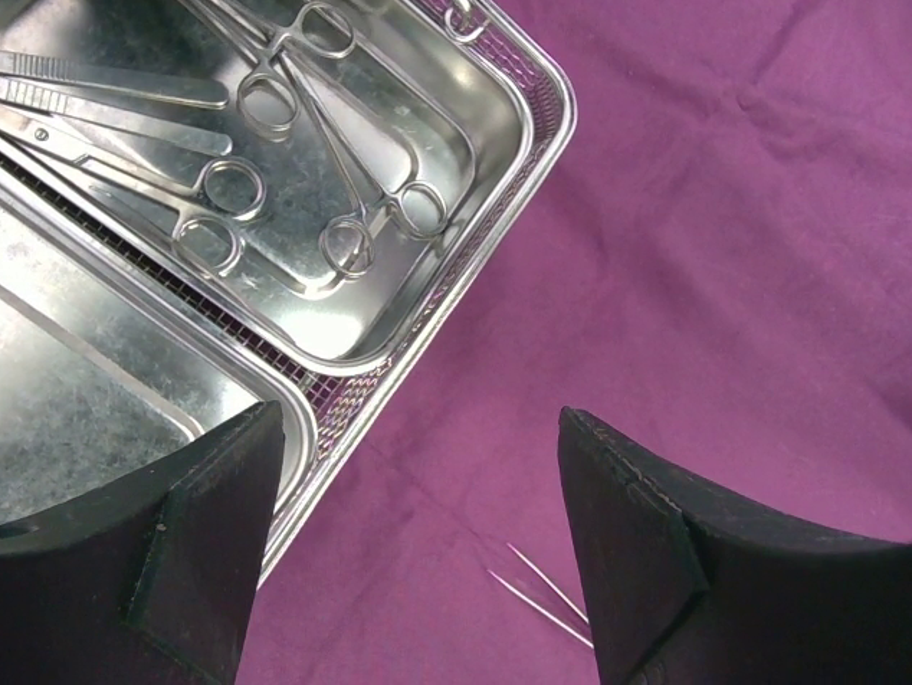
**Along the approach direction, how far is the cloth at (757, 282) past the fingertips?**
Approximately 19.4 cm.

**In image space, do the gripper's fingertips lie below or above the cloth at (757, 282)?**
Below.

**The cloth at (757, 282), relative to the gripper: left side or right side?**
Right.

